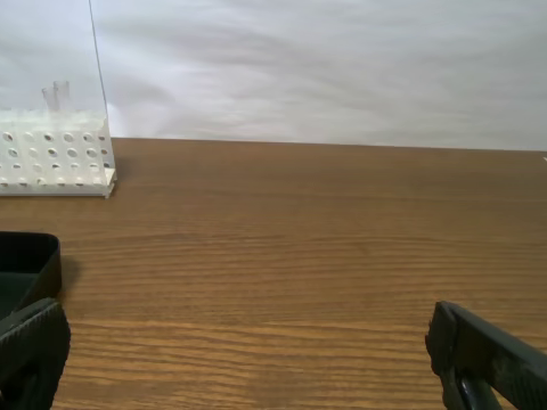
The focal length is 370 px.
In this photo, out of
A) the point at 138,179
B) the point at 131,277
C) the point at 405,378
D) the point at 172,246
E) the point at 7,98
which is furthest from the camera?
the point at 7,98

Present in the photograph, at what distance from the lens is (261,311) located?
1.037 ft

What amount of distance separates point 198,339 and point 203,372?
2.9 centimetres

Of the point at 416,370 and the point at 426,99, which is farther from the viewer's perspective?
the point at 426,99

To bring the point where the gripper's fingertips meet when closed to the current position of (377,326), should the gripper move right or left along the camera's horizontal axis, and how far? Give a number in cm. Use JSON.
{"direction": "right", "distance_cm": 9.3}

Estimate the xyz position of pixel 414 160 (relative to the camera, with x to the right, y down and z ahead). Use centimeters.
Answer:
(22.1, -7.1, 60.9)

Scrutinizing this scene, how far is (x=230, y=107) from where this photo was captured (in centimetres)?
59.9

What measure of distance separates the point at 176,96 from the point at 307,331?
1.418 ft

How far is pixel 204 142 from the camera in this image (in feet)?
1.99

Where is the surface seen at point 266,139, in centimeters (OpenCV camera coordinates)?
(-1.4, -11.0, 63.3)

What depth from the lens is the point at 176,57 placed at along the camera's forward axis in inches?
21.72

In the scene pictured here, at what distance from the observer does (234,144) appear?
0.61 metres

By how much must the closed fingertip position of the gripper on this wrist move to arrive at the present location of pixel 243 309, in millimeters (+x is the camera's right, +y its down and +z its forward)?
(-19, 58, 218)

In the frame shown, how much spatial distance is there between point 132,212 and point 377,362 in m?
0.30

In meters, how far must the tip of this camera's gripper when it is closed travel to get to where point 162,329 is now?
0.22

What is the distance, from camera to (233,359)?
0.901ft

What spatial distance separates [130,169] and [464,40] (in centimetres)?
52.3

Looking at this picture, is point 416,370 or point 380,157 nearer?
point 416,370

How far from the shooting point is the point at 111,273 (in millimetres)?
338

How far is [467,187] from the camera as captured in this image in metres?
0.54

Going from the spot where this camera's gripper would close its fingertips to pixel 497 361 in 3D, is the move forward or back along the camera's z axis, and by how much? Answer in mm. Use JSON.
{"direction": "back", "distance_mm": 22}

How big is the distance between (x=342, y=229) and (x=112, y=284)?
25.0 centimetres

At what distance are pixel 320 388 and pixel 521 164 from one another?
0.54 meters

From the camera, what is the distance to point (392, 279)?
14.35 inches

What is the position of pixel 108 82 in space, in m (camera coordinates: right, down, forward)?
(-0.256, -0.190, 0.563)

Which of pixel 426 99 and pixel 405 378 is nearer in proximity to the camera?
pixel 405 378

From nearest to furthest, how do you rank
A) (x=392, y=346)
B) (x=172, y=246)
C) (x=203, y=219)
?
(x=392, y=346) → (x=172, y=246) → (x=203, y=219)
